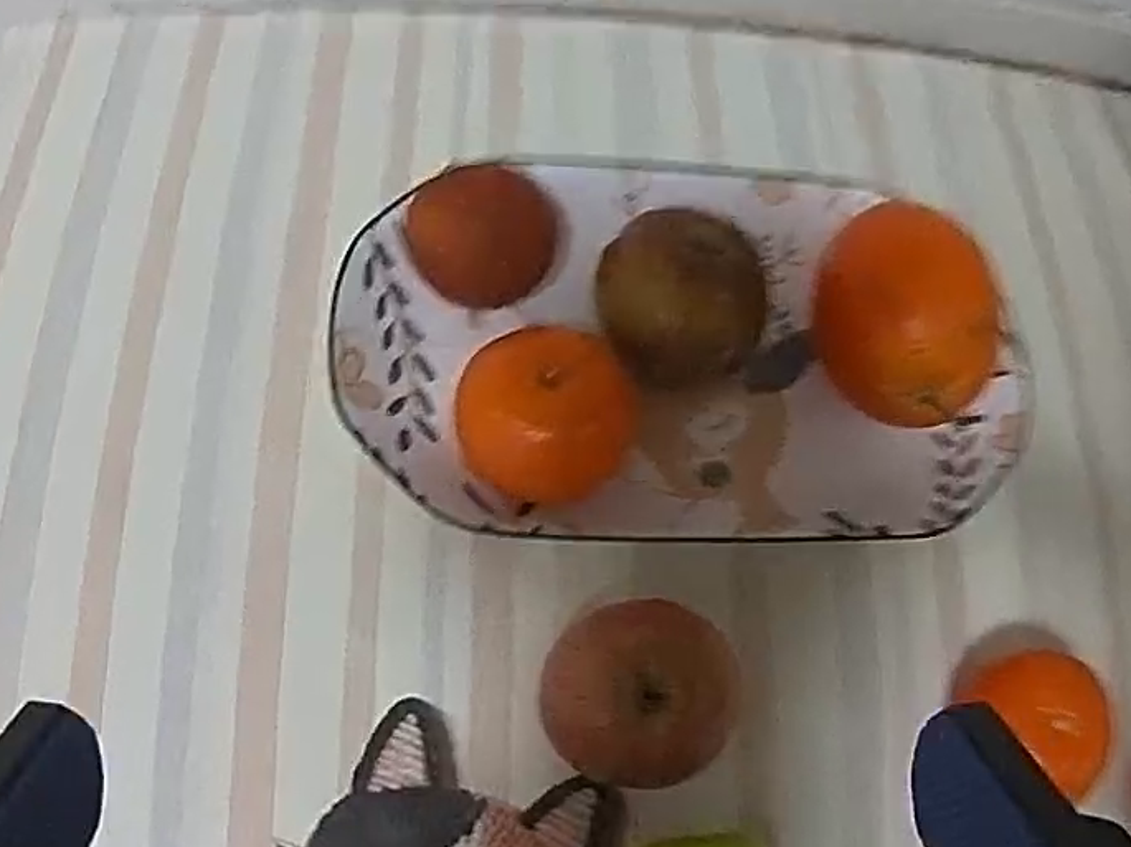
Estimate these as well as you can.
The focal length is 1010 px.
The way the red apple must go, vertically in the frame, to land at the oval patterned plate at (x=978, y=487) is up.
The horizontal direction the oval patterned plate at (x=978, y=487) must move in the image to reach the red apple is left.
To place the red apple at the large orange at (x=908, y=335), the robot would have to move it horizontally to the right in the image.
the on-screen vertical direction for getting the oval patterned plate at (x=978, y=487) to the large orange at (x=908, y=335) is up
